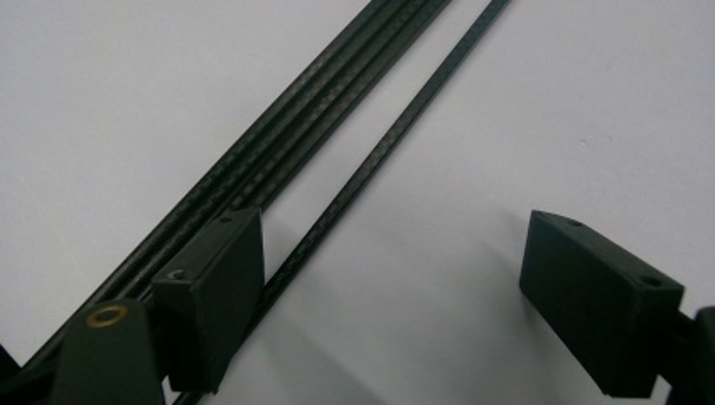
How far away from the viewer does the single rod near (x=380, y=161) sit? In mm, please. About 121 mm.
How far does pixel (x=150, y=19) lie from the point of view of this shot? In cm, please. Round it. About 15 cm.
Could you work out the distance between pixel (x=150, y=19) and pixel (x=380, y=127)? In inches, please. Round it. About 4 in.
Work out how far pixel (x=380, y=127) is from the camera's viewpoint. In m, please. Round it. About 0.13 m.
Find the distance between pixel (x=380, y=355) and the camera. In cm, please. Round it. About 10 cm.
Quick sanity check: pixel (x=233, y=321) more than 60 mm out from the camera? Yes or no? Yes.
